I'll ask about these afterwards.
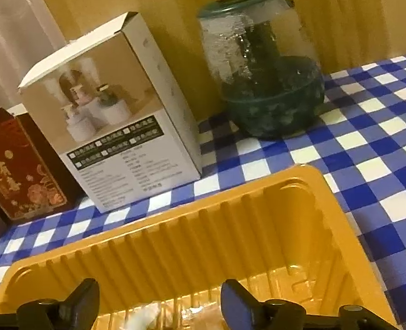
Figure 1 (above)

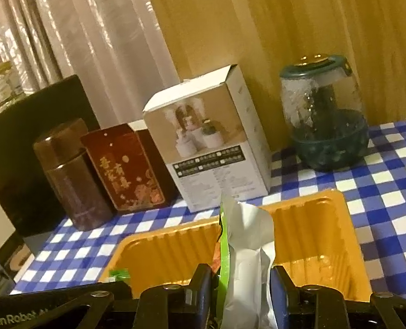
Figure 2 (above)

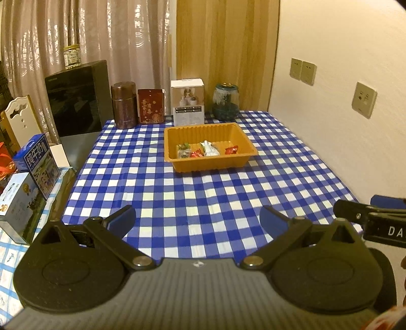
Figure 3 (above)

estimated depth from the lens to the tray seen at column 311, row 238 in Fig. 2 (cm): 32.8
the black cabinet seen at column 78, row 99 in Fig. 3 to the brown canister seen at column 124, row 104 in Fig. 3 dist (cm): 35.8
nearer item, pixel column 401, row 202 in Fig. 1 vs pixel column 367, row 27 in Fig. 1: pixel column 401, row 202 in Fig. 1
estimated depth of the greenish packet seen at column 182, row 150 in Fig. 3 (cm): 66.3
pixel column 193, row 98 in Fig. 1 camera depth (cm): 48.7
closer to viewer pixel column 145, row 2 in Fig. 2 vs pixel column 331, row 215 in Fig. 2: pixel column 331, row 215 in Fig. 2
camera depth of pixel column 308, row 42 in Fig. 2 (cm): 50.7
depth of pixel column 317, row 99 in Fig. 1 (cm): 37.9
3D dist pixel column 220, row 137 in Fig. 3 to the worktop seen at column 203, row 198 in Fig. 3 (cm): 30.1
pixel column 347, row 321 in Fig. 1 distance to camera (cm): 7.8
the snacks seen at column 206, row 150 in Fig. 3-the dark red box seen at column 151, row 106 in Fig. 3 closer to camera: snacks
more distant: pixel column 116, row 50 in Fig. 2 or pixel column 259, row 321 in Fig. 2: pixel column 116, row 50 in Fig. 2
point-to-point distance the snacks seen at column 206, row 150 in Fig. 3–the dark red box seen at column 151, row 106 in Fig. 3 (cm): 34.3
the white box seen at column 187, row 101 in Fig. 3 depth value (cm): 75.8
